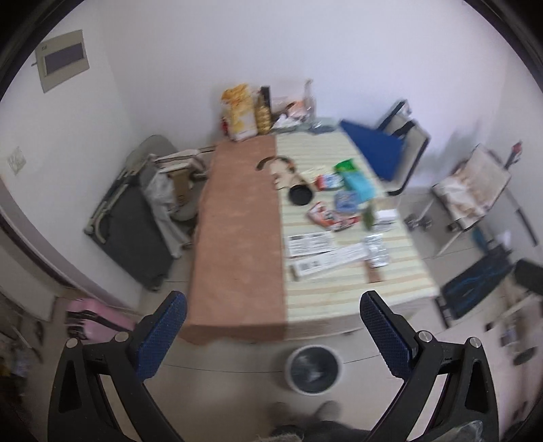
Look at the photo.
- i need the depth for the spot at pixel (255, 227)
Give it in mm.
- The camera is 666 millimetres from the spot at pixel (255, 227).
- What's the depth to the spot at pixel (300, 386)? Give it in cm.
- About 80.0 centimetres from the camera.
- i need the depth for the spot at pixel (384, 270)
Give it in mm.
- It's 541 millimetres away.
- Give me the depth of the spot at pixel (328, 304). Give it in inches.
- Around 19.6 inches.
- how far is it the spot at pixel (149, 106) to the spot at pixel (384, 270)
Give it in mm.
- It comes to 1563 millimetres.
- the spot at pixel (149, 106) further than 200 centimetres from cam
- No.
